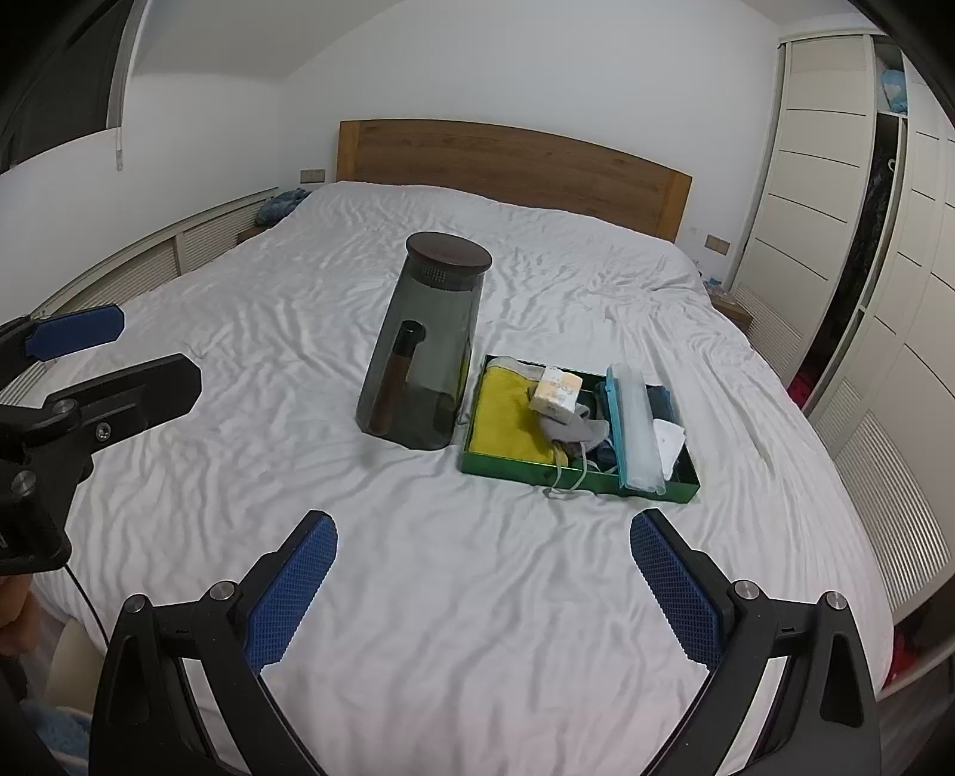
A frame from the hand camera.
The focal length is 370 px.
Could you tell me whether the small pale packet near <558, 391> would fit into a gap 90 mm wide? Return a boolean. True
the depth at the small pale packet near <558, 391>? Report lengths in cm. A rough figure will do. 42 cm.
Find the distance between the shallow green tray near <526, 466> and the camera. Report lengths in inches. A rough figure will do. 15 in.
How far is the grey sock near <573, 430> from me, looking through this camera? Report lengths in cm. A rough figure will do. 41 cm.
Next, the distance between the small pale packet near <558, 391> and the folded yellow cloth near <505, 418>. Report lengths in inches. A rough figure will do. 3 in.
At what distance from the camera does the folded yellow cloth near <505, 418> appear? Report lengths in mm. 446 mm.
